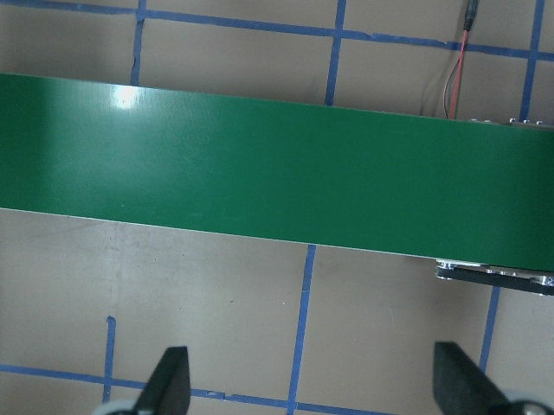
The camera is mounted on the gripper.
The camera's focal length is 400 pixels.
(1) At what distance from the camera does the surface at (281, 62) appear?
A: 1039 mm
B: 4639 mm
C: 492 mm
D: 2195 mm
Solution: C
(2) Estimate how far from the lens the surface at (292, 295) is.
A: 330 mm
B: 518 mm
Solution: B
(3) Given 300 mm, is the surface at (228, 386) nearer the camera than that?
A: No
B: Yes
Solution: A
